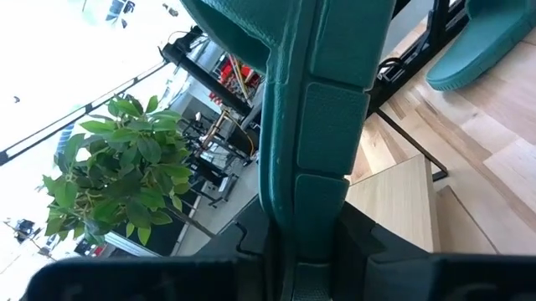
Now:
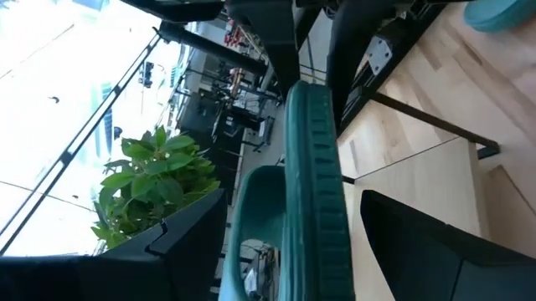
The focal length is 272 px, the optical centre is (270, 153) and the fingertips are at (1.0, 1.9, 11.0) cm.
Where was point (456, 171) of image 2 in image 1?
[413, 181]
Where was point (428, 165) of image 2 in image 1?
[390, 180]
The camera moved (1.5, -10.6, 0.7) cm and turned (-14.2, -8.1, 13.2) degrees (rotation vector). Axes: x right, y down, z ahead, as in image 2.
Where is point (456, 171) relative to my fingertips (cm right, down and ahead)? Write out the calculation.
In image 1: (413, 181)
Lens distortion: small
Corrected for the turn = (413, 181) rotated by (14.2, 8.1, -13.2) degrees = (465, 71)
Parallax in y = 71 - 171 = -100 px
Pixels from centre = 71 - 153 = -82 px
Depth = (focal length * move down - pixels from centre * move ahead) / parallax = (272 * (-10.6) - (-82) * 0.7) / (-100) = (-2883.2 - (-57.4)) / (-100) = -2825.8 / (-100) = 28.3 cm
Right of the camera: about 19.6 cm
Down from the camera: about 2.0 cm
From the fingertips = (right, down, depth) - fingertips = (19.6, 2.0, 28.3) - (1.0, 1.9, 11.0) = (18.6, 0.1, 17.3) cm
Is that point where the fingertips would close? no
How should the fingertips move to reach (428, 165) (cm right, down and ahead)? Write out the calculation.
In image 1: (390, 180)
Lens distortion: small
Corrected for the turn = (390, 180) rotated by (14.2, 8.1, -13.2) degrees = (437, 76)
Parallax in y = 76 - 165 = -89 px
Pixels from centre = 76 - 153 = -77 px
Depth = (focal length * move down - pixels from centre * move ahead) / parallax = (272 * (-10.6) - (-77) * 0.7) / (-89) = (-2883.2 - (-53.9)) / (-89) = -2829.3 / (-89) = 31.8 cm
Right of the camera = (x - centre x) * depth / focal length = (428 - 270) * 31.8 / 272 = 18.5 cm
Down from the camera = (y - centre y) * depth / focal length = (165 - 153) * 31.8 / 272 = 1.4 cm
From the fingertips = (right, down, depth) - fingertips = (18.5, 1.4, 31.8) - (1.0, 1.9, 11.0) = (17.5, -0.5, 20.8) cm
Is that point where the fingertips would close? no
